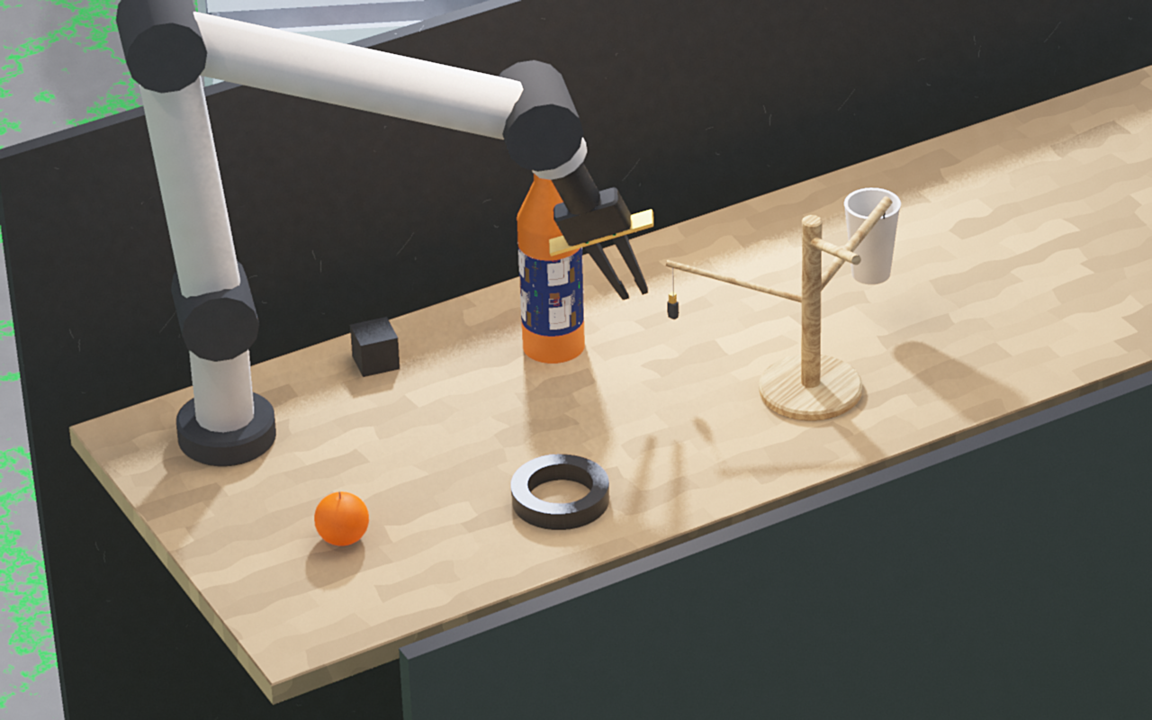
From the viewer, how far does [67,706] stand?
521.7cm

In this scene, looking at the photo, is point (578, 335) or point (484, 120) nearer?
point (484, 120)

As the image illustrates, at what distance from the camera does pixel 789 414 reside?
189.47 inches

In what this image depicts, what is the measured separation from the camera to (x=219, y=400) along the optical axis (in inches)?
186.63

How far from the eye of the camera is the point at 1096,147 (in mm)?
5281

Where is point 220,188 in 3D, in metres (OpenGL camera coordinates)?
(-0.400, 0.193, -4.598)

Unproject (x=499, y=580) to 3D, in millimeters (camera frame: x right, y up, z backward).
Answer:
(-86, -248, -4583)

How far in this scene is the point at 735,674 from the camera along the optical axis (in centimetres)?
423.5

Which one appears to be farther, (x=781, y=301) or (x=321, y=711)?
(x=321, y=711)

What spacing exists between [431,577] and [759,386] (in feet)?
1.67

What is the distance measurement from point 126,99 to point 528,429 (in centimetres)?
237.3

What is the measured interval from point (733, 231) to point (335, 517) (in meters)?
0.79

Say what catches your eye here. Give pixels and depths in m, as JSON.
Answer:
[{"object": "cup", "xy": [877, 238], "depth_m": 4.861}, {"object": "plug", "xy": [672, 306], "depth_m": 4.824}]

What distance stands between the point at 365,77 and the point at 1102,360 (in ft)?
3.26

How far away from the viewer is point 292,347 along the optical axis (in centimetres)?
509.6

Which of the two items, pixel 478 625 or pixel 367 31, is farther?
pixel 367 31

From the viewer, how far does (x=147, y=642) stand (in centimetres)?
522.4

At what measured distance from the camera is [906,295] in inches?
197.58
